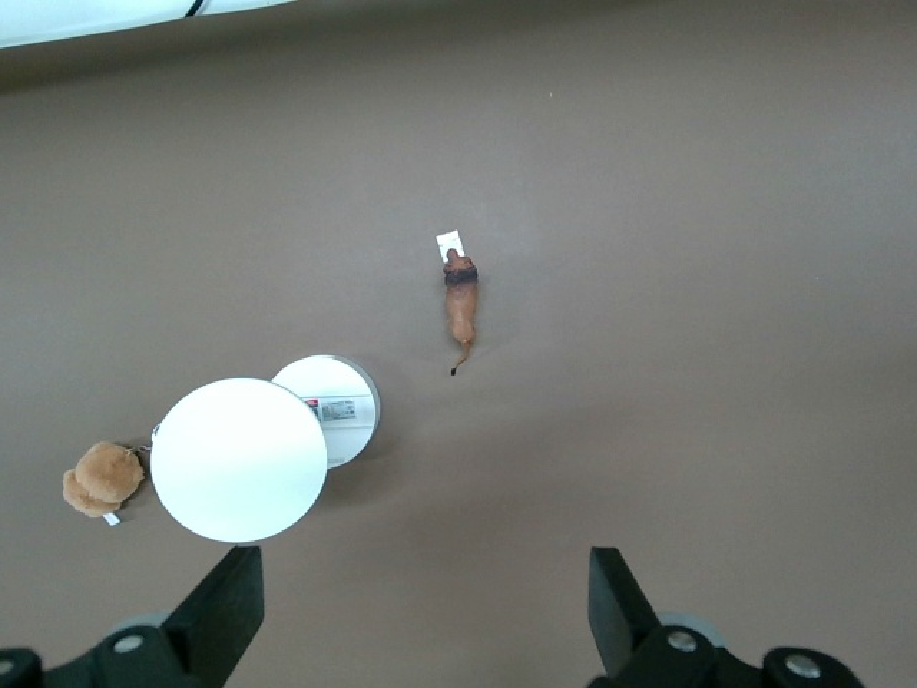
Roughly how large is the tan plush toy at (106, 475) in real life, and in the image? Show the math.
True size ≈ 7.7 cm
Edge pixels: (75, 507), (131, 452)
Size in the image = sqrt((131 - 75)^2 + (507 - 452)^2) = 78 px
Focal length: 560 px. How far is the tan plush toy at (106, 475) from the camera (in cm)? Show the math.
Depth = focal length * true size / size in the image = 560 * 7.7 / 78 = 55.3 cm
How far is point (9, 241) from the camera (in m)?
0.59
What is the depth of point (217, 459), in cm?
38.4
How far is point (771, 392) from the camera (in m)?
0.62
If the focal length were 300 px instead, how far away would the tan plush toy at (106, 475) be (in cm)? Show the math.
Depth = focal length * true size / size in the image = 300 * 7.7 / 78 = 29.6 cm
